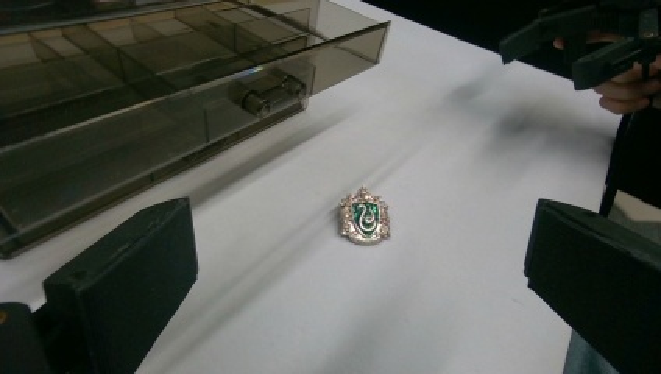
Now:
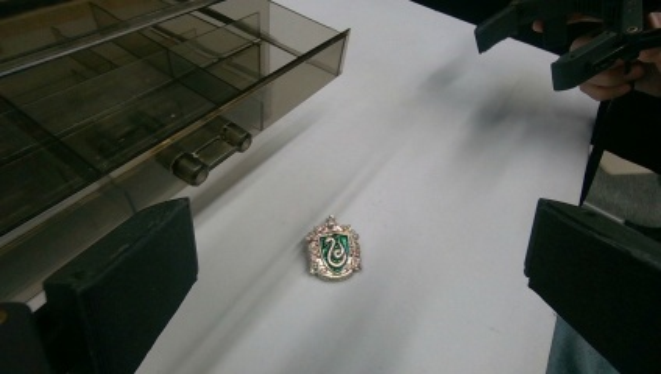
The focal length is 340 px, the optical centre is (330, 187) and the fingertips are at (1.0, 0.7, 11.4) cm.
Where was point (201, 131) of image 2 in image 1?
[264, 78]
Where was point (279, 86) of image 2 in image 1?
[328, 58]
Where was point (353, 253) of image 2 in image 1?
[382, 221]
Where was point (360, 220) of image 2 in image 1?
[389, 197]
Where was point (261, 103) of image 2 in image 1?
[314, 67]
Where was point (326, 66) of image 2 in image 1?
[366, 56]
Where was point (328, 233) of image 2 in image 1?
[360, 200]
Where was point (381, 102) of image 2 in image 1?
[408, 107]
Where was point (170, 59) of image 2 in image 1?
[236, 35]
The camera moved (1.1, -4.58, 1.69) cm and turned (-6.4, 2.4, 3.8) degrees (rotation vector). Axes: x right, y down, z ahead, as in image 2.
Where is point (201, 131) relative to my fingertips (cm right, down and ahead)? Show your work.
Match in image 1: (264, 78)
Lens distortion: small
With the camera's turn undone = (264, 78) rotated by (6.4, -2.4, -3.8) degrees = (237, 39)
Disparity in y = 39 − 131 = -92 px
Pixels from centre = 39 − 187 = -148 px
Depth = (focal length × move down − pixels from centre × move ahead) ÷ disparity = (340 × (-4.58) − (-148) × 1.69) ÷ (-92) = (-1557.2 − (-250.12)) ÷ (-92) = -1307.08 ÷ (-92) = 14.2 cm
Right of the camera = (x − centre x) × depth ÷ focal length = (201 − 330) × 14.2 ÷ 340 = -5.4 cm
Down from the camera = (y − centre y) × depth ÷ focal length = (131 − 187) × 14.2 ÷ 340 = -2.3 cm
From the fingertips = (right, down, depth) − fingertips = (-5.4, -2.3, 14.2) − (1.0, 0.7, 11.4) = (-6.4, -3.0, 2.8) cm
Between the fingers? no
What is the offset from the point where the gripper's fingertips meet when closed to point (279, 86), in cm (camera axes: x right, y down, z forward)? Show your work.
Match in image 1: (328, 58)
Lens distortion: small
With the camera's turn undone = (328, 58) rotated by (6.4, -2.4, -3.8) degrees = (303, 13)
Disparity in y = 13 − 86 = -73 px
Pixels from centre = 13 − 187 = -174 px
Depth = (focal length × move down − pixels from centre × move ahead) ÷ disparity = (340 × (-4.58) − (-174) × 1.69) ÷ (-73) = (-1557.2 − (-294.06)) ÷ (-73) = -1263.14 ÷ (-73) = 17.3 cm
Right of the camera = (x − centre x) × depth ÷ focal length = (279 − 330) × 17.3 ÷ 340 = -2.6 cm
Down from the camera = (y − centre y) × depth ÷ focal length = (86 − 187) × 17.3 ÷ 340 = -5.1 cm
From the fingertips = (right, down, depth) − fingertips = (-2.6, -5.1, 17.3) − (1.0, 0.7, 11.4) = (-3.6, -5.8, 5.9) cm
Between the fingers? no
